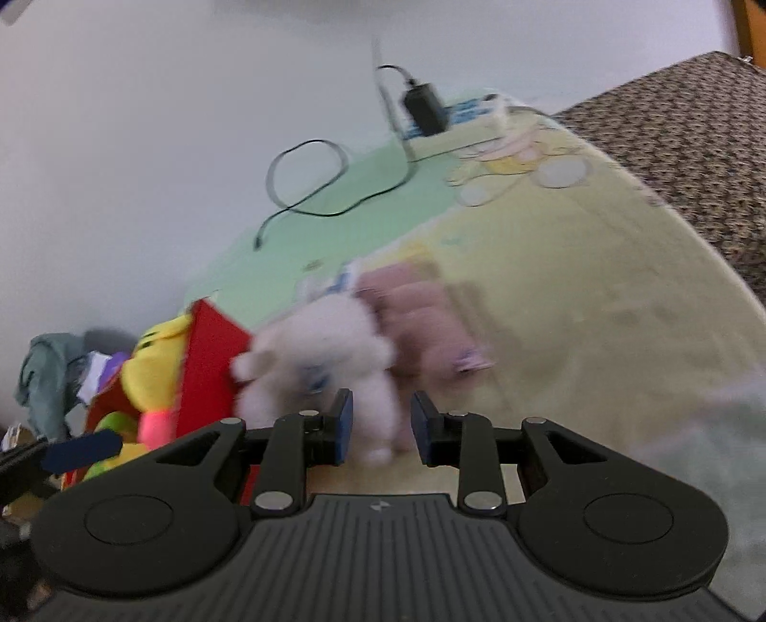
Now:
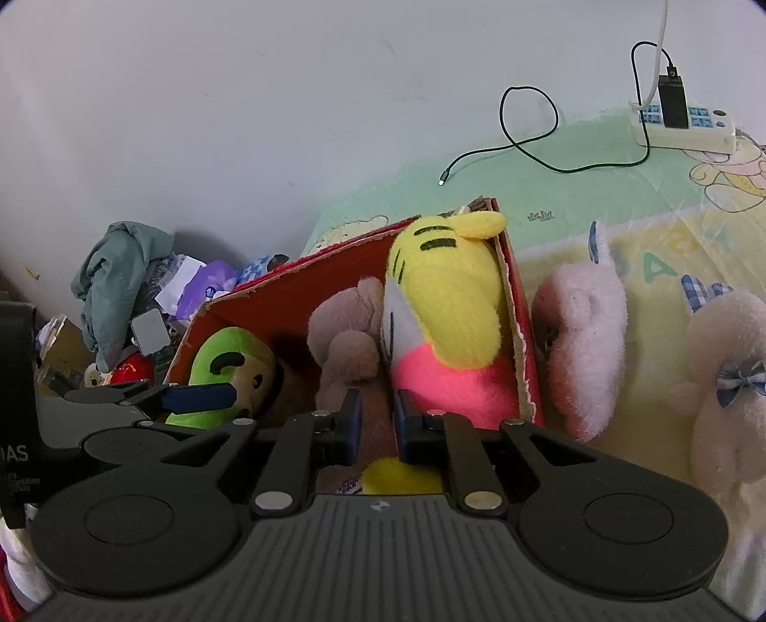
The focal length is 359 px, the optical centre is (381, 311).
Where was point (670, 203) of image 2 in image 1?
[416, 218]
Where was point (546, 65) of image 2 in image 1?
[321, 114]
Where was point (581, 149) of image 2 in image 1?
[360, 184]
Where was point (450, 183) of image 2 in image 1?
[262, 248]
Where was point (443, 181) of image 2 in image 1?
[257, 248]
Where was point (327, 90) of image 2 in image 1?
[157, 194]
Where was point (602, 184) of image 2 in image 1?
[364, 218]
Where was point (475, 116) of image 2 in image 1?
[275, 180]
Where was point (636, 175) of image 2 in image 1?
[395, 198]
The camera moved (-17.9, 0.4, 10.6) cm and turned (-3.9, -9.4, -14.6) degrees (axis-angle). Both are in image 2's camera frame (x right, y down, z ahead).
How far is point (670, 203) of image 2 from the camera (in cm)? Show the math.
In image 1: (416, 218)
Lens distortion: too large to triangulate
Depth ~ 28.2 cm
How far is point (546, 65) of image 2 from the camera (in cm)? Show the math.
In image 1: (321, 114)
Lens distortion: too large to triangulate
Depth ~ 41.6 cm
